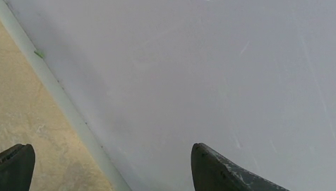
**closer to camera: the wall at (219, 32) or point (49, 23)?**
That's the wall at (219, 32).

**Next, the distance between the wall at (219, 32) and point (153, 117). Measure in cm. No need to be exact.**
That's roughly 8 centimetres.

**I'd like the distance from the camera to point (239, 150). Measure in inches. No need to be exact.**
9 inches from the camera.

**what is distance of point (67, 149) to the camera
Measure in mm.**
213 millimetres from the camera.

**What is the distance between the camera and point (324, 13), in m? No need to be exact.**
0.16 metres.

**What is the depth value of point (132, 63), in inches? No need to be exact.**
Its depth is about 8 inches.

